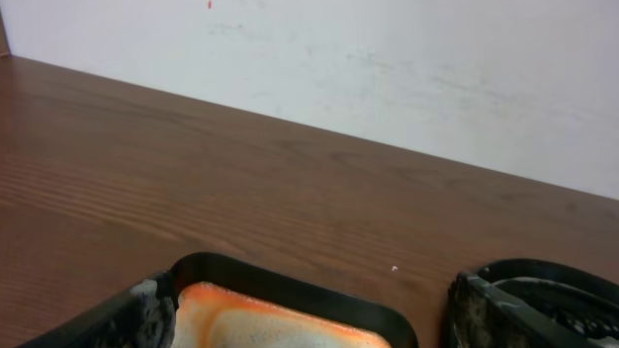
1. From the camera's point of view, is the spot at (188, 25) more than 0.25 m away?
yes
2. Work out how far the spot at (113, 308) is from the camera's viewpoint. Answer in a sentence.
The depth is 0.070 m.
3. From the camera, how far is the spot at (305, 79)? Answer in a sentence.
I'd say 0.574 m.
4. What's the as-the-crow-flies distance from the spot at (305, 79) to the spot at (406, 294)? Answer in a sentence.
My estimate is 0.400 m.
